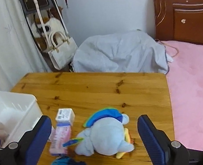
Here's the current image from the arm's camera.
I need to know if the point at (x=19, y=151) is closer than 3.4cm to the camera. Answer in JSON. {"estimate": false}
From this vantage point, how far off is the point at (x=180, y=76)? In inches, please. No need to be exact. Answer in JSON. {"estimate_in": 23}
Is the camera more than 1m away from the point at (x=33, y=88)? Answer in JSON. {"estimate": false}
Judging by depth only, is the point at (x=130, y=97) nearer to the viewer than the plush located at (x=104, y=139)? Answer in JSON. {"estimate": false}
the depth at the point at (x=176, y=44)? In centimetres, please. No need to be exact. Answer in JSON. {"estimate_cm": 84}
